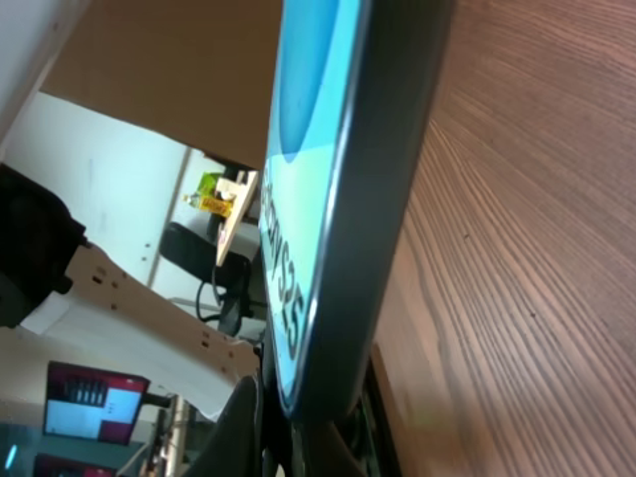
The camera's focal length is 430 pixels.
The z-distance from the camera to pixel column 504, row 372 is 34 cm.
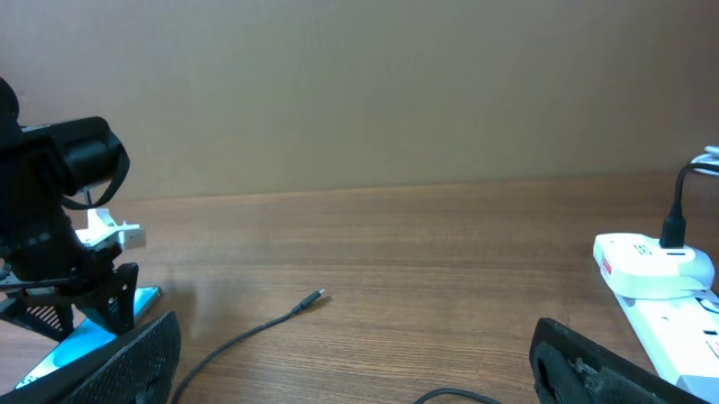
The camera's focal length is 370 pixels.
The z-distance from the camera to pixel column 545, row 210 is 49 cm.
